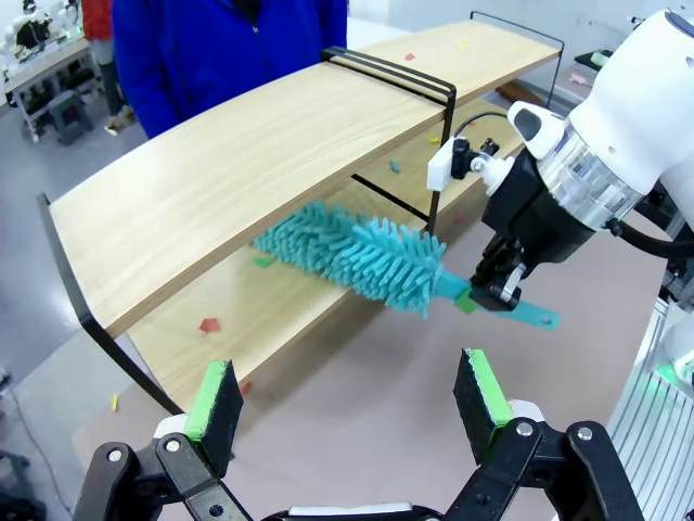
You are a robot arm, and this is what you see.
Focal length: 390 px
Operator: Determine whether pixel (203, 314) or the shelves at (239, 163) is closer to the camera. Reply in plain English.
Robot: Pretty sure it's the shelves at (239, 163).
Operator: what is distance of pixel (131, 405) to the camera
[centimetres] Reply in plain English.
Robot: Roughly 52.3cm.
Operator: Is pixel (524, 165) nearer to the point the photo was taken from than pixel (61, 23)? Answer yes or no.
Robot: Yes
Operator: distance camera pixel (12, 213)
[centimetres] Reply in plain English.
Robot: That's 222.4cm.
Operator: For this image, determine the depth of pixel (429, 344). [centimetres] Reply in plain English.
Robot: Roughly 59.8cm.
Operator: the depth at pixel (360, 189) in centimetres? Reply in plain English.
Robot: It's 59.7cm away.
